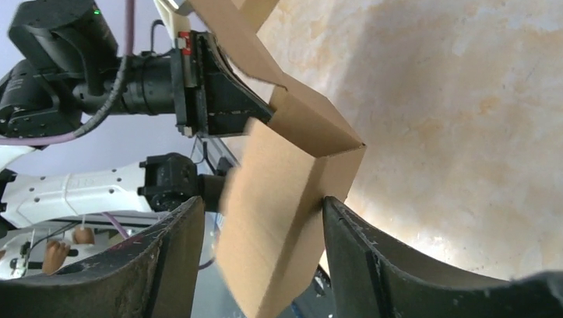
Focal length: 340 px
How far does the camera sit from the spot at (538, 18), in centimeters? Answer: 21.8 cm.
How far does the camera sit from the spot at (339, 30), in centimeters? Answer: 39.9 cm.
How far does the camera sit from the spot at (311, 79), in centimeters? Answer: 43.4 cm.
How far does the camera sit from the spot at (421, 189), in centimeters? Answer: 27.4 cm.
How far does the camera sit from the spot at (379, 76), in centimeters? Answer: 33.2 cm.
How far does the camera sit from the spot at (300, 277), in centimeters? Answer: 16.7 cm.
